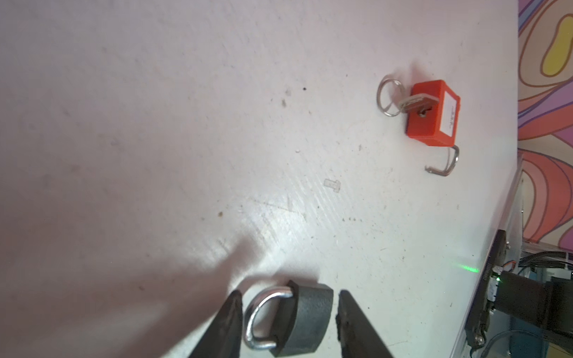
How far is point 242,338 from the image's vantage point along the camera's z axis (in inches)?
4.22

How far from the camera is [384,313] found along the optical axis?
194 mm

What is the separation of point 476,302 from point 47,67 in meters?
0.519

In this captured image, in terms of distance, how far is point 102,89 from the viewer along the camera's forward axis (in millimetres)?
69

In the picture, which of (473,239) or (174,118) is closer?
(174,118)

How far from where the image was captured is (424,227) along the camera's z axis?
0.734 ft

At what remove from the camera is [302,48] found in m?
0.111

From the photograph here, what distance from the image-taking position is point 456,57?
0.229m

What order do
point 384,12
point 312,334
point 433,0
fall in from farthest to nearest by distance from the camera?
point 433,0 → point 384,12 → point 312,334

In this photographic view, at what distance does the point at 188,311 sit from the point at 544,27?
643 millimetres

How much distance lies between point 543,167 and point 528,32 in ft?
0.928

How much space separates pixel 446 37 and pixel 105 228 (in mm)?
277

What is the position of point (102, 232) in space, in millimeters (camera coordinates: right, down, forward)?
(-56, 15, 73)

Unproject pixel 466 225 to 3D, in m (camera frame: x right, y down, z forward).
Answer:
(0.236, 0.056, 0.309)

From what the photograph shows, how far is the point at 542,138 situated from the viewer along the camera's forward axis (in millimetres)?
488

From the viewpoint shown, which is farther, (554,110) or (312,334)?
(554,110)

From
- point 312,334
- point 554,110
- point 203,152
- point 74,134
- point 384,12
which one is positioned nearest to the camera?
point 74,134

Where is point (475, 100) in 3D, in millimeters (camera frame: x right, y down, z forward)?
(228, -89, 278)

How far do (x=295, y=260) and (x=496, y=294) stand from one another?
1.447ft

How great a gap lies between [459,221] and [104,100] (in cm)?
35.1

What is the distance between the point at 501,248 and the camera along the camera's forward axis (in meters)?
0.427

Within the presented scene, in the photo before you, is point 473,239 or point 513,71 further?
point 513,71

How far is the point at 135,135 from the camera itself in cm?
7.5
